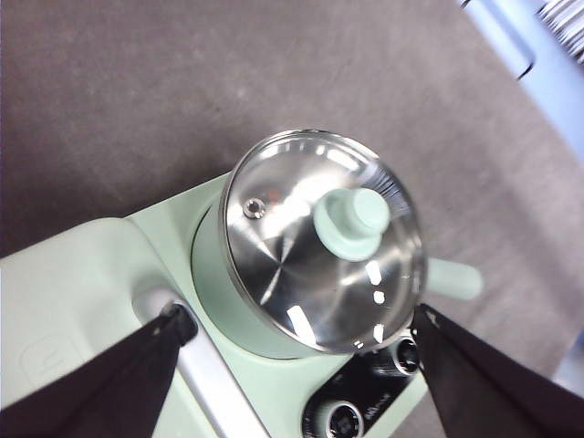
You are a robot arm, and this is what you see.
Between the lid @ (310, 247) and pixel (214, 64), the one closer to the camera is the lid @ (310, 247).
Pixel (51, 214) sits 343 mm from the camera.
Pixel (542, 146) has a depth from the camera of 715 mm.
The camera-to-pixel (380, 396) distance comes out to 350 mm.
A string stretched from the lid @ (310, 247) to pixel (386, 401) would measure 174 mm.
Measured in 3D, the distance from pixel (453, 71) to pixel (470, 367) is 689 mm.
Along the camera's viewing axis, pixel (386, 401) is 352 mm out.
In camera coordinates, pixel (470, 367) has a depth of 87 mm.
